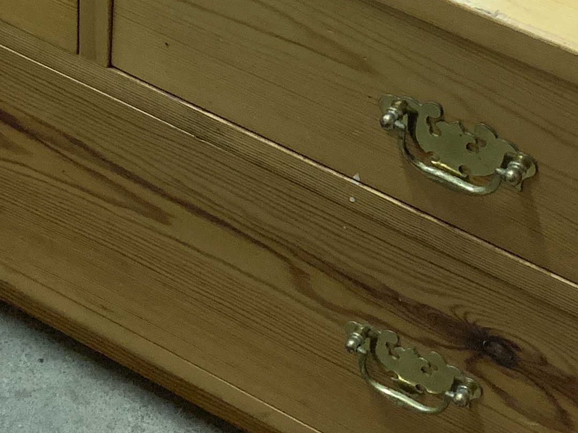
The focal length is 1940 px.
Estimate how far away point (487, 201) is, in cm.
98.6
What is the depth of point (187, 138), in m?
1.080
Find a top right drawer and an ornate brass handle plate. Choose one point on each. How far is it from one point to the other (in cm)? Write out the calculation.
Top right drawer: pixel (450, 159), depth ≈ 98.4 cm
Ornate brass handle plate: pixel (454, 148), depth ≈ 97.9 cm
Difference across the image ≈ 0.6 cm
Depth difference = 98.4 - 97.9 = 0.5 cm
Distance = √(difference across the image² + depth difference²) = √(0.6² + 0.5²) = 0.8 cm
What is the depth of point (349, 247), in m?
1.059
